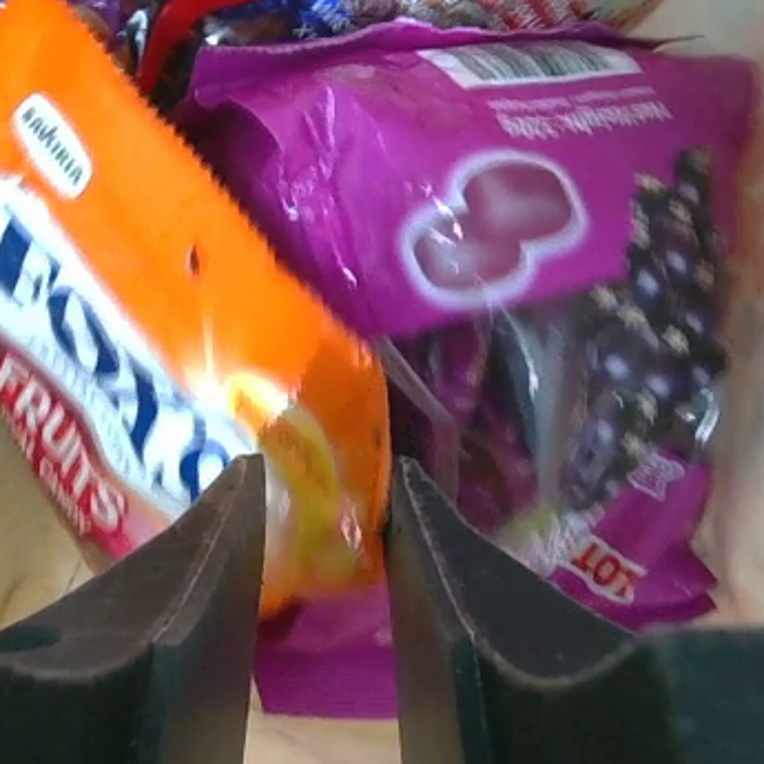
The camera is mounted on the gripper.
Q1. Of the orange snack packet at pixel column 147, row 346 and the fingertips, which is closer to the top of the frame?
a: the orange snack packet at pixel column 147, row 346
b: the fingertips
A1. a: the orange snack packet at pixel column 147, row 346

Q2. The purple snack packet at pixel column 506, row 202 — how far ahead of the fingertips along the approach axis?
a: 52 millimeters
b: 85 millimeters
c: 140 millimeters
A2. a: 52 millimeters

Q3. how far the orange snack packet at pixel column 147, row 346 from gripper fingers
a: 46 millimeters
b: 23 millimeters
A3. a: 46 millimeters

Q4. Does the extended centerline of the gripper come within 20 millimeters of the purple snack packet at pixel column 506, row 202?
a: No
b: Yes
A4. a: No

